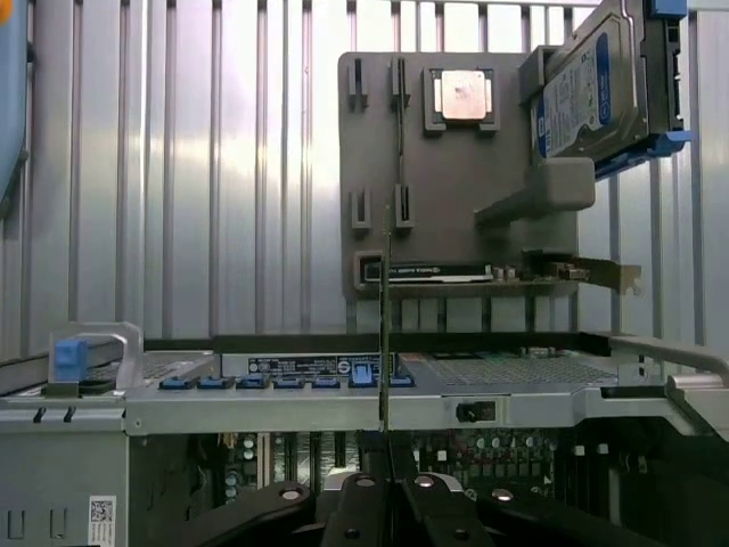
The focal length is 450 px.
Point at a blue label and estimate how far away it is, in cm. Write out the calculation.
Pixel: (600, 48)
Opposite edges: (601, 34), (605, 124)
Size in pixels = sqrt((605 - 601)**2 + (124 - 34)**2) = 90 px
True size ~ 5.8 cm
Depth = focal length * true size / size in pixels = 450 * 5.8 / 90 = 29.0 cm
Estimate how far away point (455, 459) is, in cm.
37.1
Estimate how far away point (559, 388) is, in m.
0.240
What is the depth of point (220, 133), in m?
0.391
